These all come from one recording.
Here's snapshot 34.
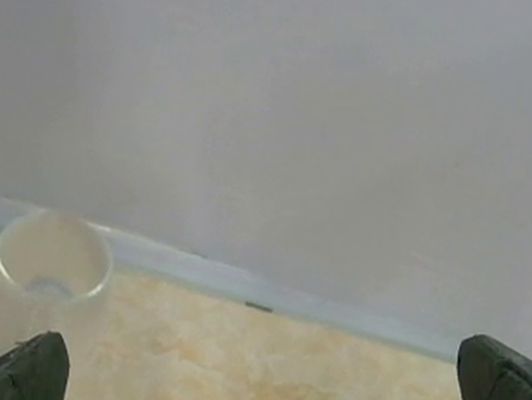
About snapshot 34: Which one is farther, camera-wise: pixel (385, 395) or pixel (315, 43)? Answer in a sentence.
Measured from the camera, the farther of pixel (385, 395) and pixel (315, 43) is pixel (385, 395).

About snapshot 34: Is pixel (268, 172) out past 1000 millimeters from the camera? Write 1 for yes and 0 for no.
0

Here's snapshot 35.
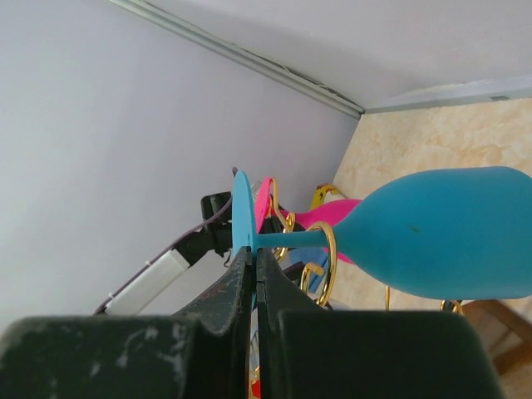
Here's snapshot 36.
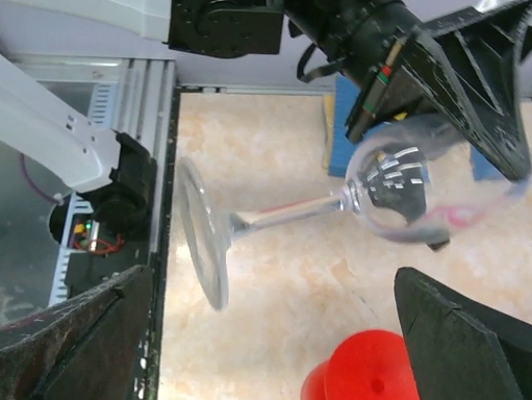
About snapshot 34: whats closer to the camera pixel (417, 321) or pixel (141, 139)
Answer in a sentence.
Of pixel (417, 321) and pixel (141, 139), the shallower in depth is pixel (141, 139).

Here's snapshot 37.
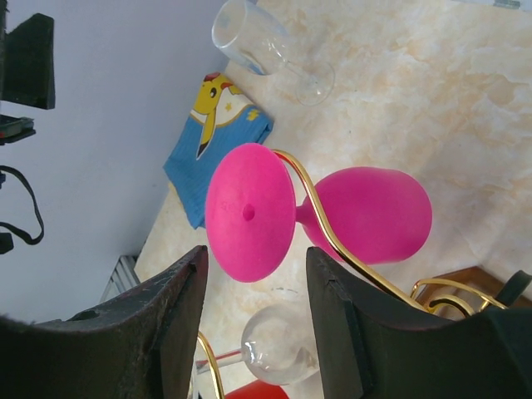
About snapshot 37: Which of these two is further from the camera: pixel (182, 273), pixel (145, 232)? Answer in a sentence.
Ranking pixel (182, 273) and pixel (145, 232) by depth, the farther comes out as pixel (145, 232).

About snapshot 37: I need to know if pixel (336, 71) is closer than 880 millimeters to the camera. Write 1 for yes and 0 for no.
1

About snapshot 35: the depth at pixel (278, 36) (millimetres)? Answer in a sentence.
The distance from the camera to pixel (278, 36) comes out to 660 millimeters.

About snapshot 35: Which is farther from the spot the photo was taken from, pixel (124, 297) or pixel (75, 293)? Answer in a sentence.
Of pixel (124, 297) and pixel (75, 293), the camera is farther from pixel (75, 293).

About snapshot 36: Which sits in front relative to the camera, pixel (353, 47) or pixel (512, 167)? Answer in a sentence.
Depth-wise, of pixel (353, 47) and pixel (512, 167), the nearer is pixel (512, 167).

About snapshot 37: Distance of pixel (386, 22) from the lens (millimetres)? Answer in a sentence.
The estimated depth of pixel (386, 22) from the camera is 429 millimeters.

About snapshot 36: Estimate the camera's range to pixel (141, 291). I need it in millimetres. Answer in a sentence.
Seen from the camera, pixel (141, 291) lies at a depth of 138 millimeters.

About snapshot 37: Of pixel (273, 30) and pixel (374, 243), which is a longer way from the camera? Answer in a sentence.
Comparing pixel (374, 243) and pixel (273, 30), the more distant object is pixel (273, 30).

